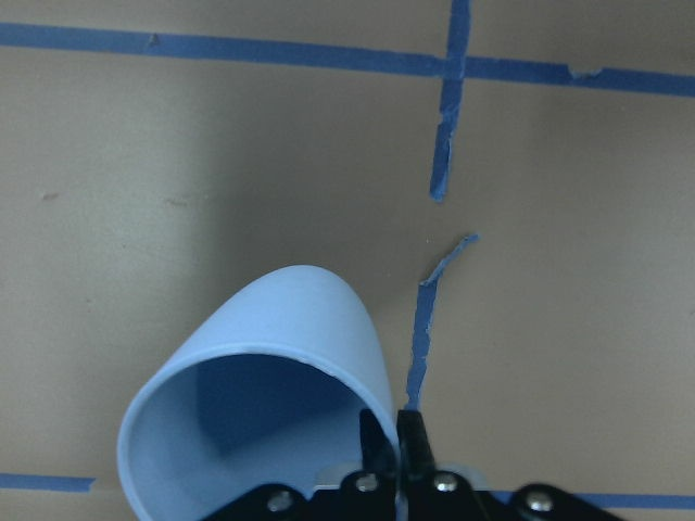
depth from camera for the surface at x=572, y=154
approx. 24.5 cm
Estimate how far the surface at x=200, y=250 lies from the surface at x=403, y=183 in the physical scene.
approx. 10.7 cm
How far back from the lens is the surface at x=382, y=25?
approx. 22.7 cm
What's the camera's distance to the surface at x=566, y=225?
approx. 25.5 cm
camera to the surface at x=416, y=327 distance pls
approx. 26.8 cm
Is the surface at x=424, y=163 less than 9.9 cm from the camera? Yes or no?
no
